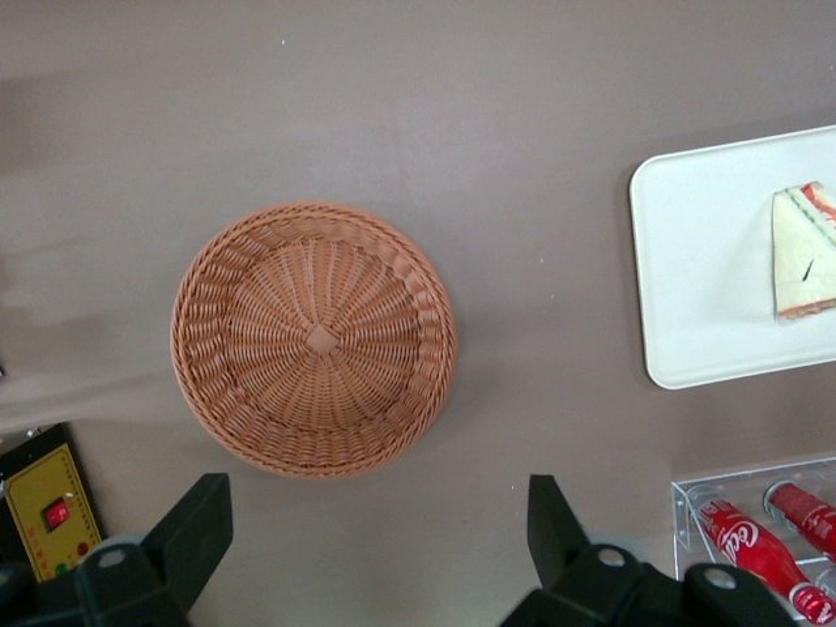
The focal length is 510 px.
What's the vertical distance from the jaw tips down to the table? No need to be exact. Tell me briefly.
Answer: I'd estimate 413 mm.
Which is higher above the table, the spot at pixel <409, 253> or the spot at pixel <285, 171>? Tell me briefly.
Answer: It's the spot at pixel <409, 253>.
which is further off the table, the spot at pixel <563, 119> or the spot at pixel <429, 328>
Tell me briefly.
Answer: It's the spot at pixel <429, 328>.
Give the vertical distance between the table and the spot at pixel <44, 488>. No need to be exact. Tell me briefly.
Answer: Its height is 59 mm.
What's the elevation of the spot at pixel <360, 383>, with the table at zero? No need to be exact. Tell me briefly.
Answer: Its height is 15 mm.
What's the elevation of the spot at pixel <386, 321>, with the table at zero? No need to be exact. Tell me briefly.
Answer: Its height is 16 mm.
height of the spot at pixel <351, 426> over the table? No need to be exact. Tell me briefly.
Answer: Its height is 15 mm.
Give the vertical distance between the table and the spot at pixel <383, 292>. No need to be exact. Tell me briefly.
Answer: Its height is 16 mm.
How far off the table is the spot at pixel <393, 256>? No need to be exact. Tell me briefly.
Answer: Its height is 39 mm.
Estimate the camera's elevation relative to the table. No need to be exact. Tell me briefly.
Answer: The camera is at 565 mm.
